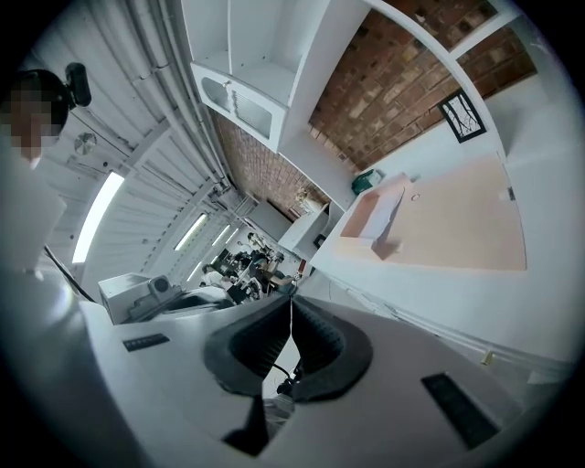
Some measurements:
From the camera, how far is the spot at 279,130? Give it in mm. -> Approximately 516 millimeters.
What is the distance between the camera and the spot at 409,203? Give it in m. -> Maybe 0.352 meters.
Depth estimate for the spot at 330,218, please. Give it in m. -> 1.260 meters, roughly.
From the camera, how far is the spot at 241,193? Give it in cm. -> Close to 400.4 centimeters.
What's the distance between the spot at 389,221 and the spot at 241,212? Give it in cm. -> approx 338.3 centimeters
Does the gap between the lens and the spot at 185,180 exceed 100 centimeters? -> yes
